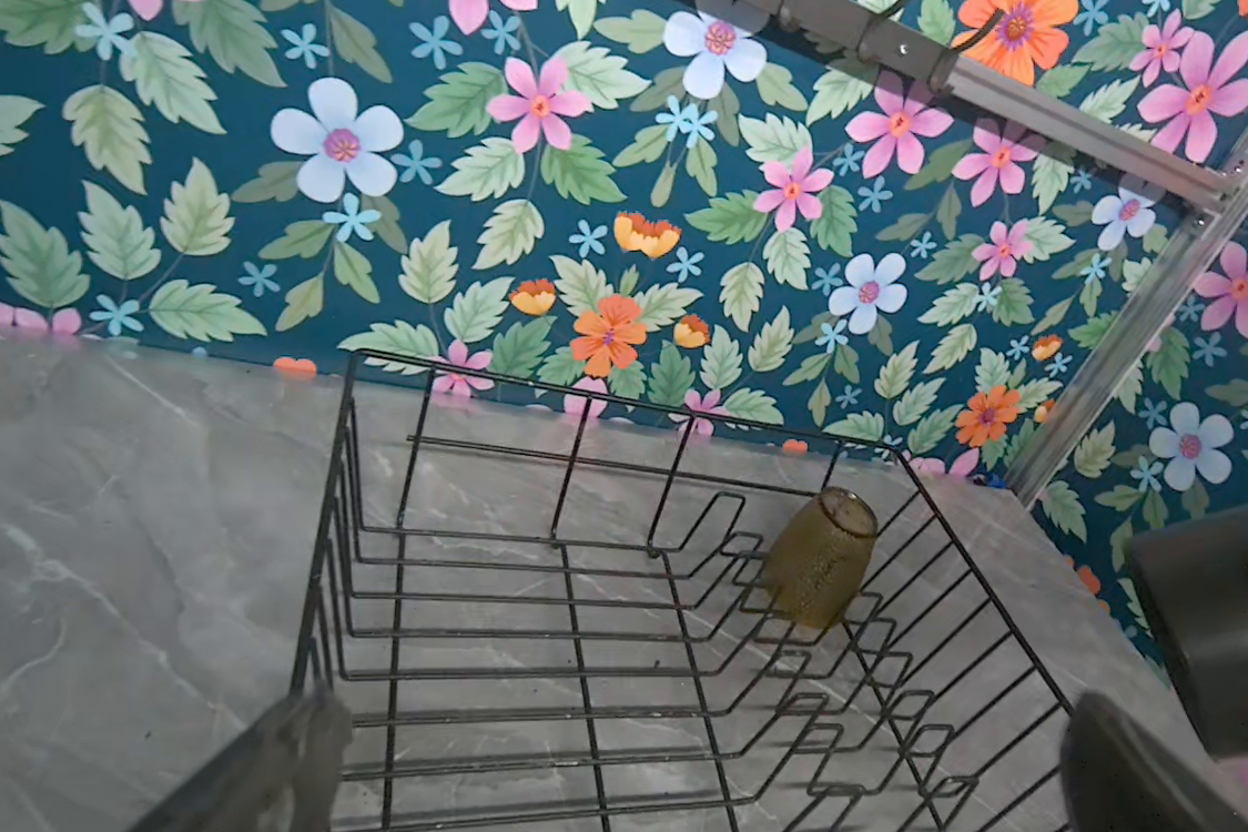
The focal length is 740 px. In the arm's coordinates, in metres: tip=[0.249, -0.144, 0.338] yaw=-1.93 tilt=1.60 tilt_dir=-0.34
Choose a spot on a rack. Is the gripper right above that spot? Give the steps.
Rack: pixel (642, 774)
Going straight down, the gripper lands: below the picture
Gap right in the picture ≈ 0.102 m
Gap up in the picture ≈ 0.233 m
Picture right, in the arm's axes = (cos(yaw), sin(yaw)) = (cos(-1.93), sin(-1.93)) = (-0.352, -0.936)
Picture up, in the arm's axes = (-sin(yaw), cos(yaw)) = (0.936, -0.352)
Move = gap right × picture right + gap up × picture up = 0.102 × (-0.352, -0.936) + 0.233 × (0.936, -0.352) = (0.182, -0.177) m
Goal = tip + move = (0.249, -0.144) + (0.182, -0.177) = (0.431, -0.321) m
Distance to move = √(0.182² + (-0.177)²) = 0.254 m
Lined up (within 0.02 m)? 0.254 ≥ 0.02, so no
